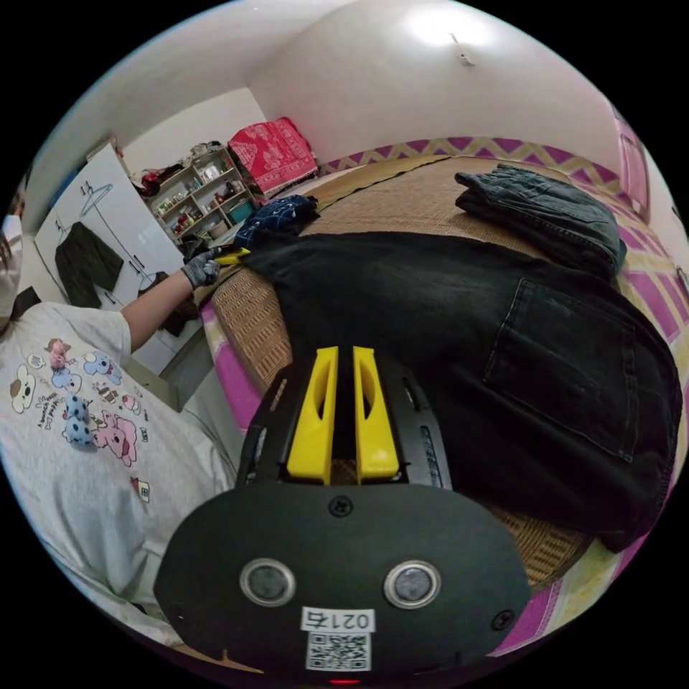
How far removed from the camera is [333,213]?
2.286 feet

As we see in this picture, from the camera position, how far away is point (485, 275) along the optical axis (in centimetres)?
24.1

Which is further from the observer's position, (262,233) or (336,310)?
(262,233)

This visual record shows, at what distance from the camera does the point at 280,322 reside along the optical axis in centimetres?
36.9

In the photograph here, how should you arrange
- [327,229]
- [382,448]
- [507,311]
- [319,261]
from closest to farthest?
[382,448] < [507,311] < [319,261] < [327,229]

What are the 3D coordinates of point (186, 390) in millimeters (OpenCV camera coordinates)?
(-1684, 426, 1727)

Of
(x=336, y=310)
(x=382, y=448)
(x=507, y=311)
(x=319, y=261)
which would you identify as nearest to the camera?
(x=382, y=448)

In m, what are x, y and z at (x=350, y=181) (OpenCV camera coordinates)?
(0.026, -1.127, 1.096)

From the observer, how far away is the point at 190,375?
6.020 feet

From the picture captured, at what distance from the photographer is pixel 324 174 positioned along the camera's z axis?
2.224 metres

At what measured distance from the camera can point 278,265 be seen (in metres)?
0.512

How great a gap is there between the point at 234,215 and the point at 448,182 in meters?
2.775

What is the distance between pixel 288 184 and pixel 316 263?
2729 millimetres

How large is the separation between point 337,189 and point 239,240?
73.6 centimetres

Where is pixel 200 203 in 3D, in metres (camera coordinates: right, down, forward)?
(-1.956, -1.951, 1.862)

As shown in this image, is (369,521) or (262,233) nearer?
(369,521)

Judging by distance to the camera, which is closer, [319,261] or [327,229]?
[319,261]

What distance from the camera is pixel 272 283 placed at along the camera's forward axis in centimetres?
46.7

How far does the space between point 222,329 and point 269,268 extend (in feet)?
0.703

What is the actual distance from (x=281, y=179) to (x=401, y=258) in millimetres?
2856

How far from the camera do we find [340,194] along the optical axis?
0.897 meters

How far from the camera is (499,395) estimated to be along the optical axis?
0.151m

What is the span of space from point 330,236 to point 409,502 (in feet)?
1.970
